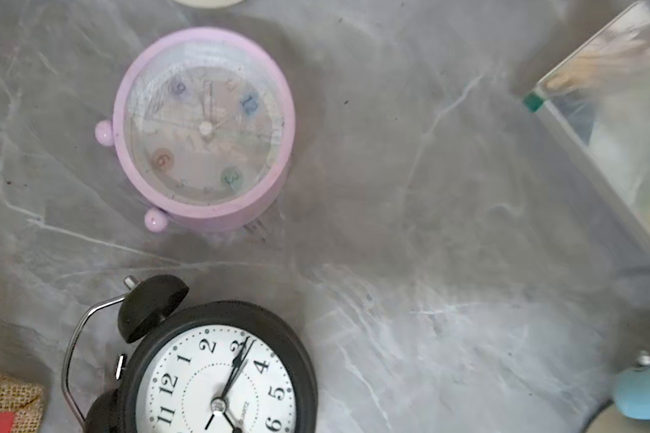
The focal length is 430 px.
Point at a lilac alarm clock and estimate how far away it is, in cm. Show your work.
Pixel: (199, 132)
Opposite edges: (127, 174), (287, 84)
Apparent size = sqrt((287 - 127)**2 + (174 - 84)**2) = 184 px
Physical size ~ 8.2 cm
Distance from the camera = focal length * physical size / apparent size = 430 * 8.2 / 184 = 19.2 cm
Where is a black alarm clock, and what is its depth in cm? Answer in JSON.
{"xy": [204, 424], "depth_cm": 18.2}
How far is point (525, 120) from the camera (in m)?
0.228
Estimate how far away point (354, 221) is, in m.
0.224
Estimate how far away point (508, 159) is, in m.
0.226
